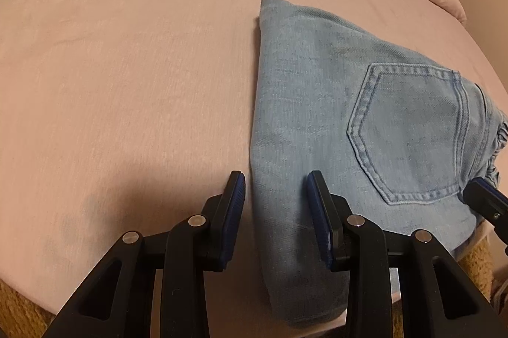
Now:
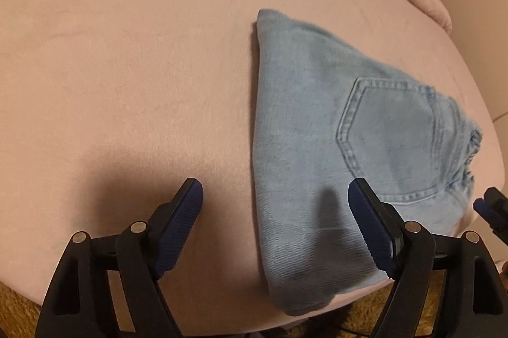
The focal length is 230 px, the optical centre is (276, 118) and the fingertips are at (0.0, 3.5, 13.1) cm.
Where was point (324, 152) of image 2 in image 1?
[332, 149]
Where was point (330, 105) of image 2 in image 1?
[340, 96]
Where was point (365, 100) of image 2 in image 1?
[381, 89]
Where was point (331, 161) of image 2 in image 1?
[339, 159]
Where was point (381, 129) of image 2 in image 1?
[398, 120]
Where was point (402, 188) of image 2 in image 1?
[422, 186]
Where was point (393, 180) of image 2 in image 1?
[412, 177]
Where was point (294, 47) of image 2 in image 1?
[297, 36]
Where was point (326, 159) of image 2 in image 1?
[334, 157]
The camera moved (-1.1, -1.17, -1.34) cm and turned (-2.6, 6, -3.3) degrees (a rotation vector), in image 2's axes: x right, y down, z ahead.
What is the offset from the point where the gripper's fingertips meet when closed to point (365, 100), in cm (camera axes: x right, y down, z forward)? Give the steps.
Match in image 1: (381, 89)
Lens distortion: too large to triangulate
Estimated depth ~ 16.1 cm
Right of the camera ~ 6.6 cm
Down from the camera ~ -1.3 cm
From the fingertips = (right, down, depth) - fingertips = (6.6, -1.3, 16.1) - (0.0, 3.5, 13.1) = (6.6, -4.8, 3.0) cm
Between the fingers? no
